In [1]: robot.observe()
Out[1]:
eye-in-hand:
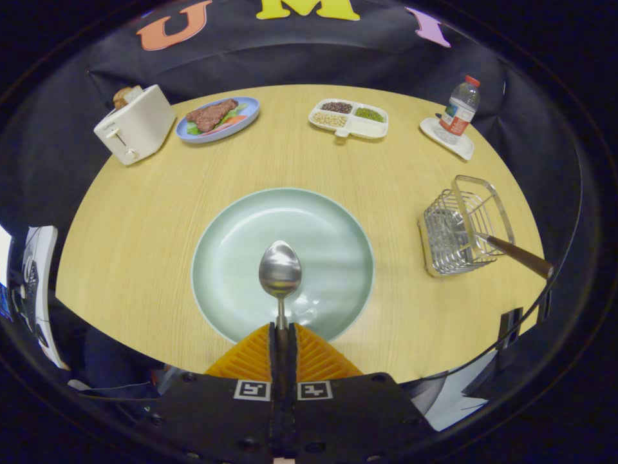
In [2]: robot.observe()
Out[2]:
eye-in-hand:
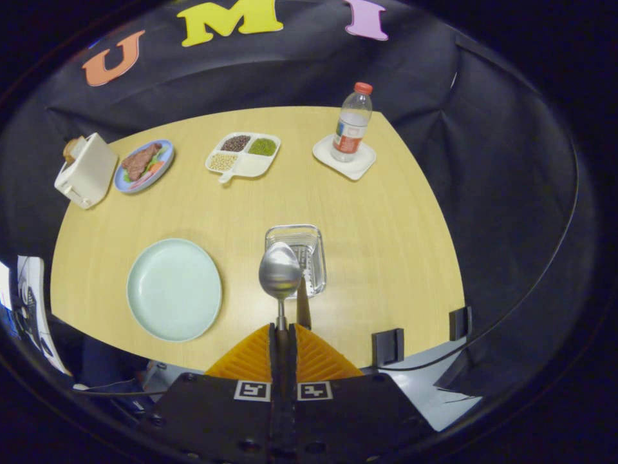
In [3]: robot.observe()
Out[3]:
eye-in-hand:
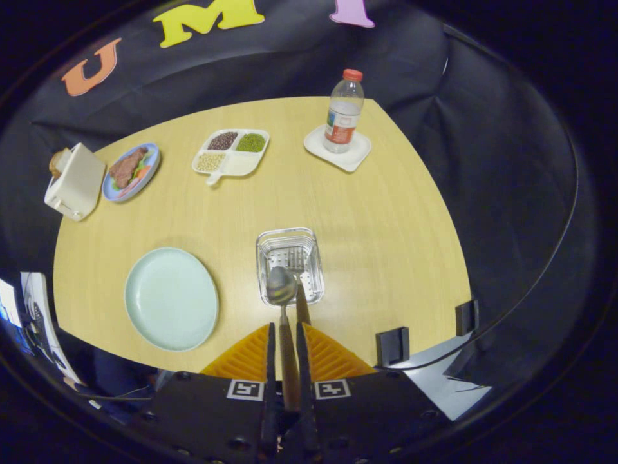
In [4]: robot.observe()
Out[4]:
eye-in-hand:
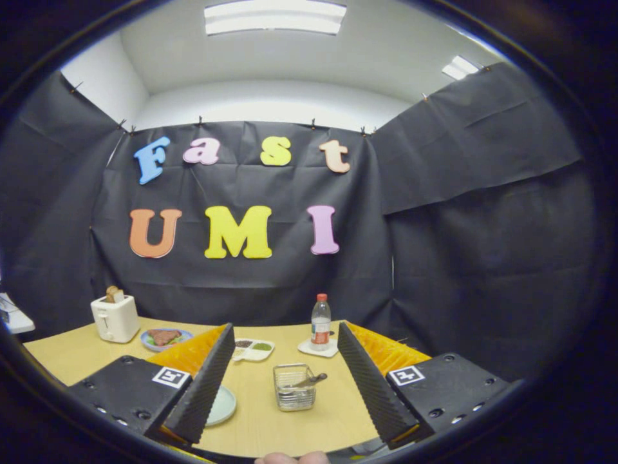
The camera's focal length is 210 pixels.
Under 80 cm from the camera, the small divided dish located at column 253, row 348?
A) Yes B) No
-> A)
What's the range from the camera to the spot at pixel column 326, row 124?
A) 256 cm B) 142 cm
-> B)
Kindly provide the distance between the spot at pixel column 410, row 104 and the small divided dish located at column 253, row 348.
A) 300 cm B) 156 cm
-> A)
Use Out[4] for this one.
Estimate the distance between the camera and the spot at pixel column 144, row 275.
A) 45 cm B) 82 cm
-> B)
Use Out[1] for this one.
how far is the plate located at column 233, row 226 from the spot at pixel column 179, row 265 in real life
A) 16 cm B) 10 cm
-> B)
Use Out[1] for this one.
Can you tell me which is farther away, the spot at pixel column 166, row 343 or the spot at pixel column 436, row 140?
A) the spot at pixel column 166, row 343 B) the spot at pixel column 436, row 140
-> B)
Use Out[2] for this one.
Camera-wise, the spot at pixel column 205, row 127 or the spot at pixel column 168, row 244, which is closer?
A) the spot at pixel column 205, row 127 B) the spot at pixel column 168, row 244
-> B)
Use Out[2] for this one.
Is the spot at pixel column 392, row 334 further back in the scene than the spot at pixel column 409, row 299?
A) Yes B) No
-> B)
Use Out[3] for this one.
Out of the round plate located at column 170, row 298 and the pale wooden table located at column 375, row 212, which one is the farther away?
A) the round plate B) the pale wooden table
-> B)
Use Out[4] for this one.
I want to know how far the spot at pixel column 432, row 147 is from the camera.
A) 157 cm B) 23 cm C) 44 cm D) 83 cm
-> D)
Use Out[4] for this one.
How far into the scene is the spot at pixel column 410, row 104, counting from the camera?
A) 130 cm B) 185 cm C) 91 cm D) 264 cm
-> B)
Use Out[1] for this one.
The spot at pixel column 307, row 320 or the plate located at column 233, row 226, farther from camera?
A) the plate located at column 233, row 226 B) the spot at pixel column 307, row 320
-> A)
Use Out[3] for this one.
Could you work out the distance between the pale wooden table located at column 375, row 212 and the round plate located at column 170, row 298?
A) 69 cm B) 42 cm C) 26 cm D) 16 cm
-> B)
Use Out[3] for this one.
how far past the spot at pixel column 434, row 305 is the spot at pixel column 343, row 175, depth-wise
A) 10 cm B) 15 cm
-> A)
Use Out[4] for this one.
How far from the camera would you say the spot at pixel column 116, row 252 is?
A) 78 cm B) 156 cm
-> A)
